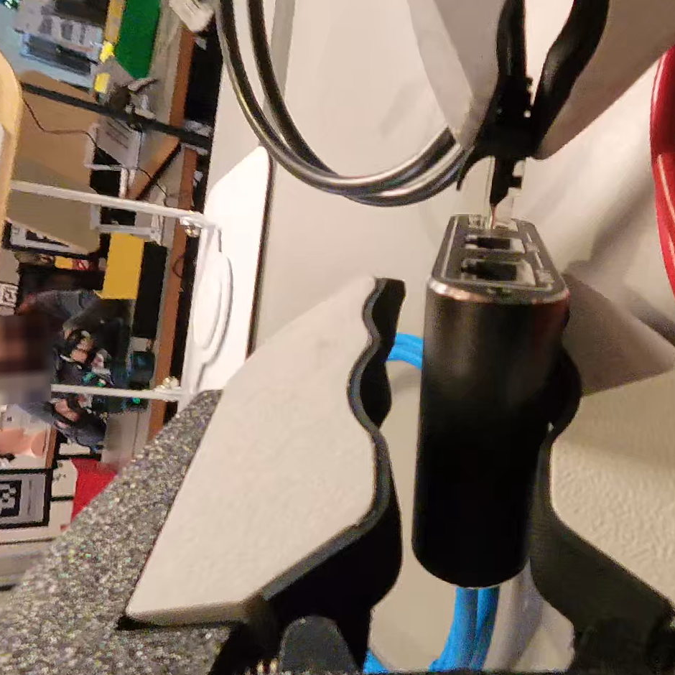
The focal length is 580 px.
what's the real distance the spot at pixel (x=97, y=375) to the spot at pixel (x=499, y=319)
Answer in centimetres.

Approx. 208.1 cm.

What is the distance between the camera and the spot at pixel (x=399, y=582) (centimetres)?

Approx. 21.6 cm.

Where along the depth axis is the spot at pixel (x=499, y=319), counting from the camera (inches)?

Approx. 3.1 in.

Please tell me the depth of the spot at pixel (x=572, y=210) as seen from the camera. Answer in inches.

Approx. 6.2 in.

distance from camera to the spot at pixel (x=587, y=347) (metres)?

Approx. 0.093 m.

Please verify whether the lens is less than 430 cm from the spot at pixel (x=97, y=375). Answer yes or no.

Yes.

